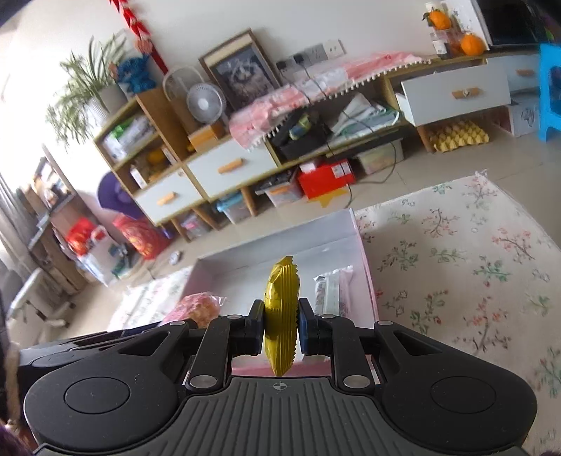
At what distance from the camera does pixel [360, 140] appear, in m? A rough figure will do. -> 0.90 metres.
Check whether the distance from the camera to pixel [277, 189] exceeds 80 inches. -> No.
